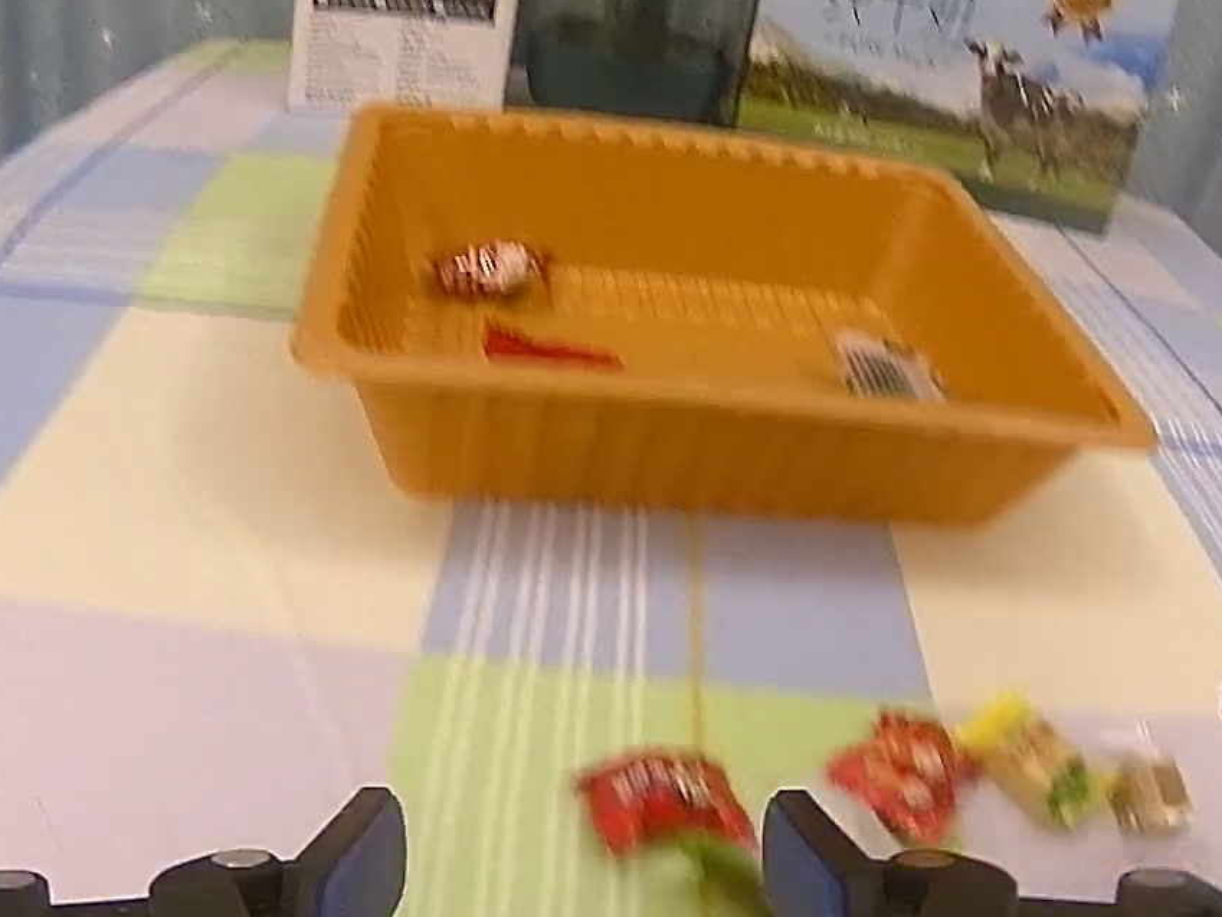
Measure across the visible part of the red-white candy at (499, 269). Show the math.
Actual span ≈ 4.6 cm
Edges: (434, 275), (544, 266)
Apparent span = √((544 - 434)² + (275 - 266)²) = 110 px
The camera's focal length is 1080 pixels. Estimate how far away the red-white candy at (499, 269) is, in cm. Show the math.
Distance from the camera = focal length · actual span / apparent span = 1080 · 4.6 / 110 = 45.2 cm
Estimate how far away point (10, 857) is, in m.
0.218
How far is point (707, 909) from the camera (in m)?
0.242
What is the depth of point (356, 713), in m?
0.272
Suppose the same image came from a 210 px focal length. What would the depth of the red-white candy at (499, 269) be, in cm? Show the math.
Distance from the camera = focal length · actual span / apparent span = 210 · 4.6 / 110 = 8.8 cm
